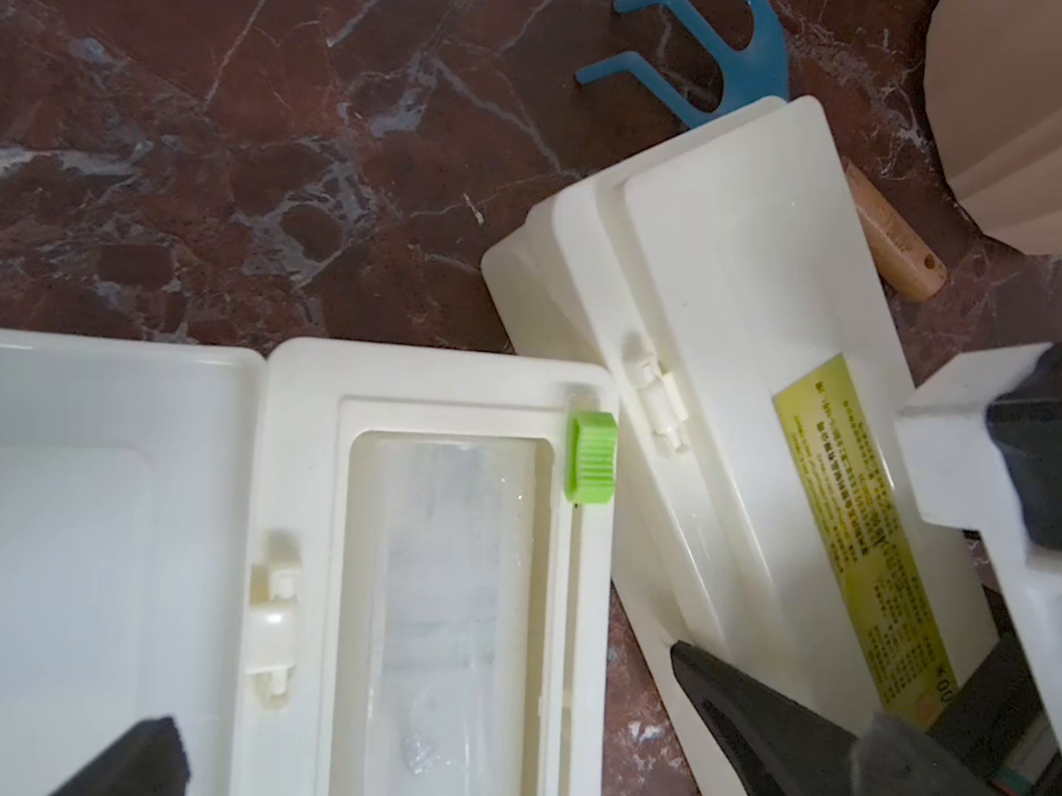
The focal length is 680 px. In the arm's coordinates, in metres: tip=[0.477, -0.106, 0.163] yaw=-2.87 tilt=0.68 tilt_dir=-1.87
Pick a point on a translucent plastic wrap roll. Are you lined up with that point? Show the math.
Translucent plastic wrap roll: at (453, 605)
Where the gripper would land if lowered straight down: (390, 616)
Offset right in the image ≈ 0.016 m
Offset up in the image ≈ 0.001 m
Image right, in the arm's axes = (cos(yaw), sin(yaw)) = (cos(-2.87), sin(-2.87)) = (-0.963, -0.268)
Image up, in the arm's axes = (-sin(yaw), cos(yaw)) = (0.268, -0.963)
Move = offset right × image right + offset up × image up = 0.016 × (-0.963, -0.268) + 0.001 × (0.268, -0.963) = (-0.015, -0.005) m
Goal = tip + move = (0.477, -0.106) + (-0.015, -0.005) = (0.462, -0.111) m
Distance to move = √((-0.015)² + (-0.005)²) = 0.016 m
Lined up (within 0.02 m)? 0.016 < 0.02, so yes
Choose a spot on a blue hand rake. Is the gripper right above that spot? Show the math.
Blue hand rake: at (755, 72)
Where the gripper would land if lowered straight down: (390, 616)
Offset right in the image ≈ 0.161 m
Offset up in the image ≈ 0.182 m
Image right, in the arm's axes = (cos(yaw), sin(yaw)) = (cos(-2.87), sin(-2.87)) = (-0.963, -0.268)
Image up, in the arm's axes = (-sin(yaw), cos(yaw)) = (0.268, -0.963)
Move = offset right × image right + offset up × image up = 0.161 × (-0.963, -0.268) + 0.182 × (0.268, -0.963) = (-0.106, -0.218) m
Goal = tip + move = (0.477, -0.106) + (-0.106, -0.218) = (0.371, -0.324) m
Distance to move = √((-0.106)² + (-0.218)²) = 0.242 m
Lined up (within 0.02 m)? 0.242 ≥ 0.02, so no
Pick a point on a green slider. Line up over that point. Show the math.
Green slider: at (589, 454)
Where the gripper would land if lowered straight down: (390, 616)
Offset right in the image ≈ 0.047 m
Offset up in the image ≈ 0.037 m
Image right, in the arm's axes = (cos(yaw), sin(yaw)) = (cos(-2.87), sin(-2.87)) = (-0.963, -0.268)
Image up, in the arm's axes = (-sin(yaw), cos(yaw)) = (0.268, -0.963)
Move = offset right × image right + offset up × image up = 0.047 × (-0.963, -0.268) + 0.037 × (0.268, -0.963) = (-0.035, -0.048) m
Goal = tip + move = (0.477, -0.106) + (-0.035, -0.048) = (0.442, -0.154) m
Distance to move = √((-0.035)² + (-0.048)²) = 0.059 m
Already lined up (within 0.02 m)? 0.059 ≥ 0.02, so no
